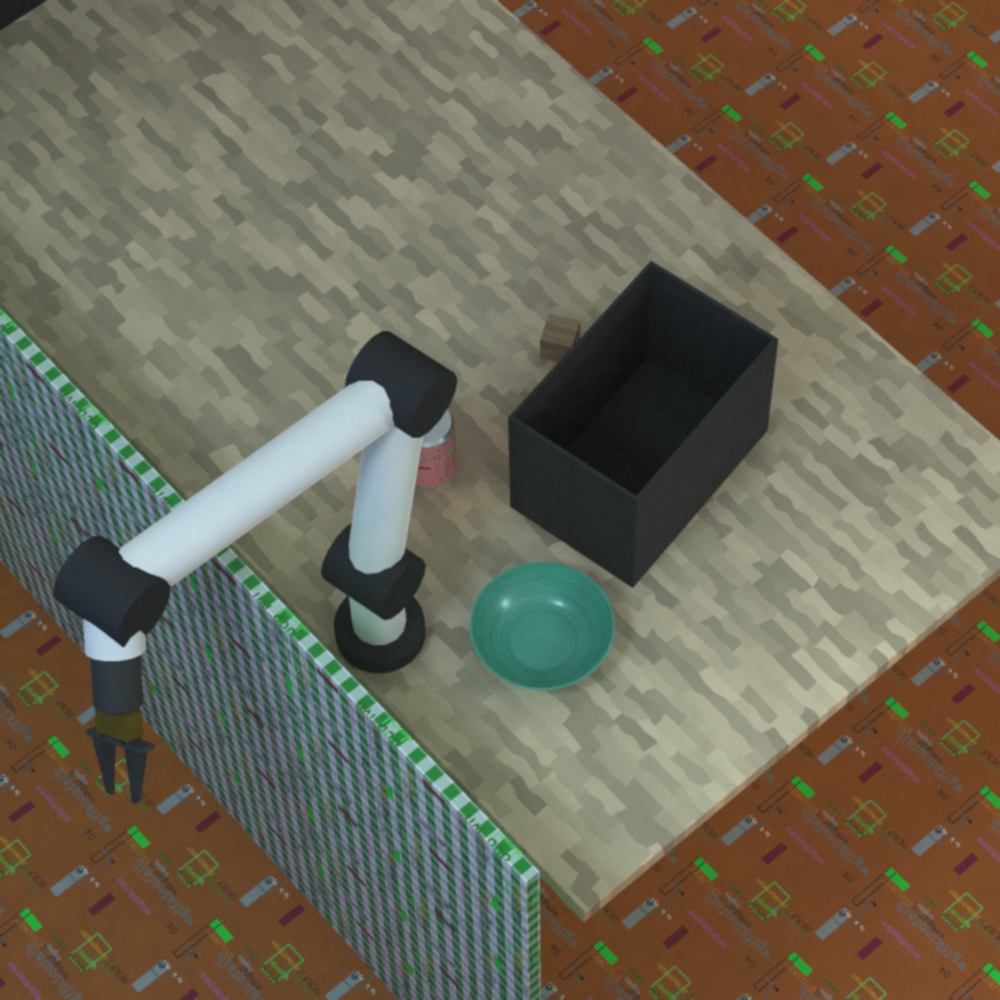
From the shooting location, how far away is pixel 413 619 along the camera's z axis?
3696mm

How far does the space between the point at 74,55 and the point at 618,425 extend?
100.4 centimetres

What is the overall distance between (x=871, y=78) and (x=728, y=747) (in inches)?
69.08

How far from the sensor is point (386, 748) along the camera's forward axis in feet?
11.117

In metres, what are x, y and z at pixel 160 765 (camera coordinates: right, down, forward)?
(-0.509, 0.398, 4.369)

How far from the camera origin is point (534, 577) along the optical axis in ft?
12.235

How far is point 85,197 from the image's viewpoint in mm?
4086

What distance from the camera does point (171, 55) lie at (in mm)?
4212

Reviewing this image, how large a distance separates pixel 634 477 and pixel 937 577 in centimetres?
41.6

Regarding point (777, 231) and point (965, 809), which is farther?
point (777, 231)

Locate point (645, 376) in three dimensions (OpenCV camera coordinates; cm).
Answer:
(19.5, -16.6, 391.5)

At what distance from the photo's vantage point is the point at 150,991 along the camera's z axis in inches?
164.84

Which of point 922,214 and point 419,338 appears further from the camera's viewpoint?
point 922,214

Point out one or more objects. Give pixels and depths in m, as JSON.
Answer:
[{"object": "cube", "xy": [558, 337], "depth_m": 3.900}]

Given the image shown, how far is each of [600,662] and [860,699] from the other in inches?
34.38

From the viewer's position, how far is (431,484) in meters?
3.824

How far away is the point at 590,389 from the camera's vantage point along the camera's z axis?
150.00 inches
